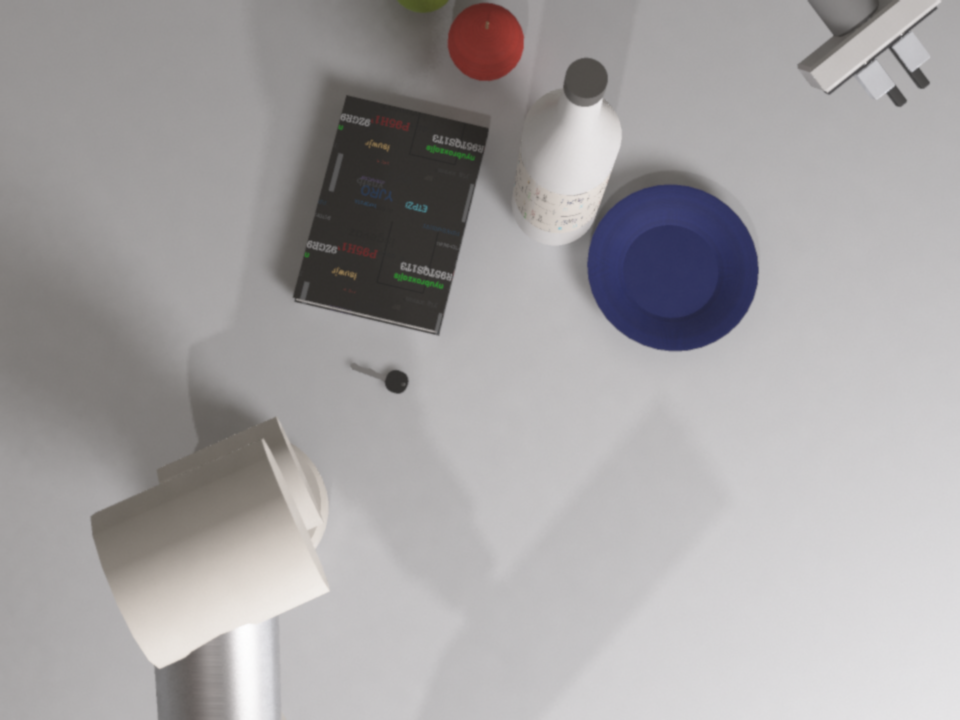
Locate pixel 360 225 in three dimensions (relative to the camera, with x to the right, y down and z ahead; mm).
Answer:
(-104, -117, 1324)

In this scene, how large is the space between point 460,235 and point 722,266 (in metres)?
0.232

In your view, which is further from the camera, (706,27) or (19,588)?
(706,27)

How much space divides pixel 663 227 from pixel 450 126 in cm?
20.9

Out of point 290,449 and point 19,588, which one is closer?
point 290,449

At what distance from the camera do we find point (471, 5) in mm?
1336

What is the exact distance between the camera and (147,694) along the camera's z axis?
1.260 metres

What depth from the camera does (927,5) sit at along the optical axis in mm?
1161

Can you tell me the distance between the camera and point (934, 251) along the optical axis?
135.1 centimetres

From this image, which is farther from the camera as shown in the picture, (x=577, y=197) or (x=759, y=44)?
(x=759, y=44)

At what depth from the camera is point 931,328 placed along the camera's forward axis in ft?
4.387

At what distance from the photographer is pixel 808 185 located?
1.359m

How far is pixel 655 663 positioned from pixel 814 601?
0.479 ft

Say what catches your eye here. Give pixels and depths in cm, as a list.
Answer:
- book [391,215]: 132.6 cm
- plate [673,267]: 133.7 cm

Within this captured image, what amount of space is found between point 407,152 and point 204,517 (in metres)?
0.614

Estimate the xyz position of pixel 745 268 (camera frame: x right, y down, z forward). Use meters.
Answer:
(0.232, -0.080, 1.328)

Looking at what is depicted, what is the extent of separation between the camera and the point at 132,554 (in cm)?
78.4

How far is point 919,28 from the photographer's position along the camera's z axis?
4.563 feet
